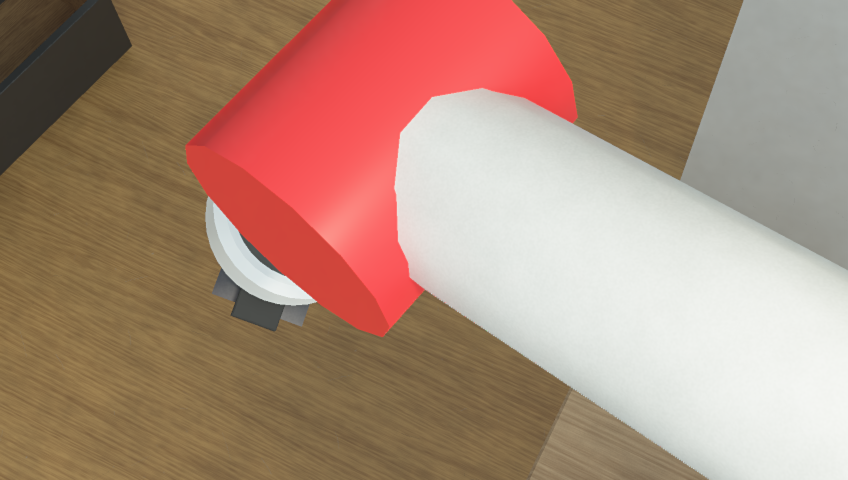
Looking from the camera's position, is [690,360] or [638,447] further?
[638,447]

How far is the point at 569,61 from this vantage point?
6.047 ft

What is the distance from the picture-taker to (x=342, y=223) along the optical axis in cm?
36.1

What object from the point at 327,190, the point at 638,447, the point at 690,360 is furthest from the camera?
the point at 638,447

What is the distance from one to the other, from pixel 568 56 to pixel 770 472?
157.7 centimetres

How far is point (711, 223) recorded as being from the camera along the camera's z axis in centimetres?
33.2

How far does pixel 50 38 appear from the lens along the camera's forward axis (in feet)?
5.61

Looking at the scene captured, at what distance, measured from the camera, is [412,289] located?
0.39 m

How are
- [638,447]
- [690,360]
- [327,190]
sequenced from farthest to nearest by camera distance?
[638,447]
[327,190]
[690,360]

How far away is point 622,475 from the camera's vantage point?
816 millimetres

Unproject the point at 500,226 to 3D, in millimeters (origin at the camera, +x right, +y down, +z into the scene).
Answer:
(20, -4, 347)

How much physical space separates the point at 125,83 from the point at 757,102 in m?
1.02

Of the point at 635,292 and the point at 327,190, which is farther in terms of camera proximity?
the point at 327,190

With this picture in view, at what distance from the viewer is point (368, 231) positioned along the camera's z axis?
36.4cm

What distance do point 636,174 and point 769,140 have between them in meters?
0.86

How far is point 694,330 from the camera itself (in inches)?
12.42

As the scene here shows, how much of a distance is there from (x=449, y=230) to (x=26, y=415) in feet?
4.70

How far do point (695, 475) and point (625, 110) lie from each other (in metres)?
1.05

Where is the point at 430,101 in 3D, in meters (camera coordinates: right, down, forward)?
(0.002, -0.039, 0.371)

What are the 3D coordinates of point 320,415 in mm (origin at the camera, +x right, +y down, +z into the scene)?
(-131, 222, 1661)

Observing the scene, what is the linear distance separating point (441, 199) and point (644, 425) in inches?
3.20

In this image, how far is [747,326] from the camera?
31.0 centimetres
